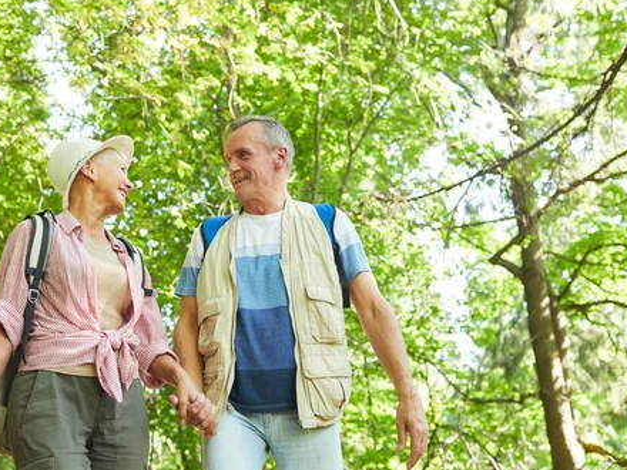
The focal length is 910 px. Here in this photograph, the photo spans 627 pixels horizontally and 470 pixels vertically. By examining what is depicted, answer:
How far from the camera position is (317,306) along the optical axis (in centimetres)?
308

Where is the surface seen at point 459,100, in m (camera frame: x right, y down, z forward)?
(1.51, -1.39, 9.48)

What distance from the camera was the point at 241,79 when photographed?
10.6m

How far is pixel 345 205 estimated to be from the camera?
1114 centimetres

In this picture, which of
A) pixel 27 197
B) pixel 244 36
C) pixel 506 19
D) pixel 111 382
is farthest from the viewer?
pixel 506 19

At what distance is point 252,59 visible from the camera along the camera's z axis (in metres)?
7.98

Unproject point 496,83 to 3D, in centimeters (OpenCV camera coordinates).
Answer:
(226, -187, 1135)

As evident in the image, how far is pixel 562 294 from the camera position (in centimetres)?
1286

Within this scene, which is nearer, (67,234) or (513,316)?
(67,234)

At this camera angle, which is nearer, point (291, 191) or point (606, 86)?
point (606, 86)

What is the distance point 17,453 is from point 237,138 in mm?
1329

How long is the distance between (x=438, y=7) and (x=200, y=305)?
9.72m

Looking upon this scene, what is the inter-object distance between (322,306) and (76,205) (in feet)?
3.11

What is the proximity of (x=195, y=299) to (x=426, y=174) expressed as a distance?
947 cm

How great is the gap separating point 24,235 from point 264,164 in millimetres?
886

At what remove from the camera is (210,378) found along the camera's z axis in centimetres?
308

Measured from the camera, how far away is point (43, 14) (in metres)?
9.22

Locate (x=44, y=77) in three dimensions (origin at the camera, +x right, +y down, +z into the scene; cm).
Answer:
(-268, -157, 909)

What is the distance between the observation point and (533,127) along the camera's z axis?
39.9 ft

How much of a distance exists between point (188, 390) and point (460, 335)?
11.1m

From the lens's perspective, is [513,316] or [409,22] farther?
[513,316]

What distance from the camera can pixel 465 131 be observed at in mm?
10972

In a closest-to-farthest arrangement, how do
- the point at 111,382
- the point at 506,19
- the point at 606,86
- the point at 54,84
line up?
1. the point at 111,382
2. the point at 606,86
3. the point at 54,84
4. the point at 506,19
